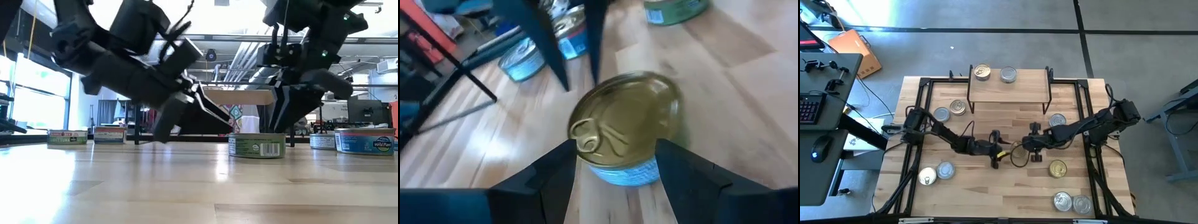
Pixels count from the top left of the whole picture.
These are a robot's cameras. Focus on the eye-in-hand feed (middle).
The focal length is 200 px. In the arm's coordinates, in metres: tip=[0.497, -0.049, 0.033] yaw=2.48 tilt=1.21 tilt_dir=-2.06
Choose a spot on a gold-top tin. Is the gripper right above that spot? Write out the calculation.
Gold-top tin: at (624, 118)
Going straight down, the gripper lands at: (627, 162)
Error right in the image ≈ 0.003 m
Error up in the image ≈ 0.032 m
Image right, in the arm's axes = (cos(yaw), sin(yaw)) = (cos(2.48), sin(2.48)) = (-0.789, 0.614)
Image up, in the arm's axes = (-sin(yaw), cos(yaw)) = (-0.614, -0.789)
Move = error right × image right + error up × image up = 0.003 × (-0.789, 0.614) + 0.032 × (-0.614, -0.789) = (-0.022, -0.023) m
Goal = tip + move = (0.497, -0.049) + (-0.022, -0.023) = (0.475, -0.072) m
Length of the move = √((-0.022)² + (-0.023)²) = 0.032 m
Lined up (within 0.02 m)? 0.032 ≥ 0.02, so no
